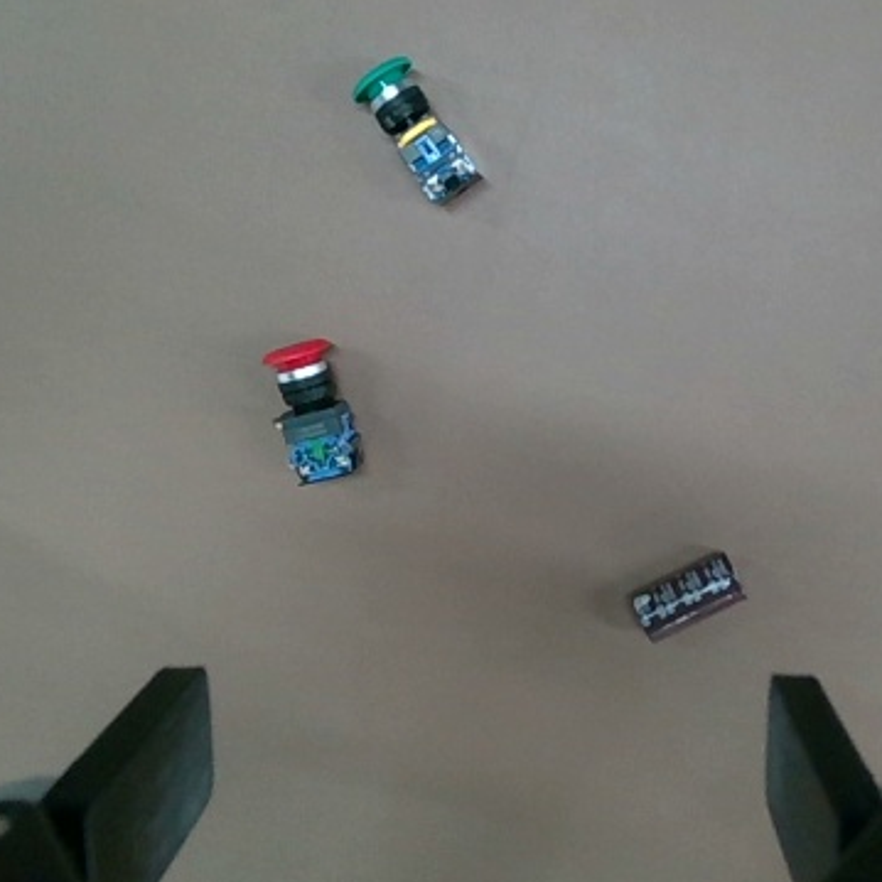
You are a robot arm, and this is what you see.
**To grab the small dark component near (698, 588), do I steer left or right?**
Right!

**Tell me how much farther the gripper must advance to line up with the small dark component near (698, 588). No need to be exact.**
It's 37 cm.

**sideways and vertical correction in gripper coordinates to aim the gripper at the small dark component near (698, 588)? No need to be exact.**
The gripper should go 9 cm right and 12 cm down.

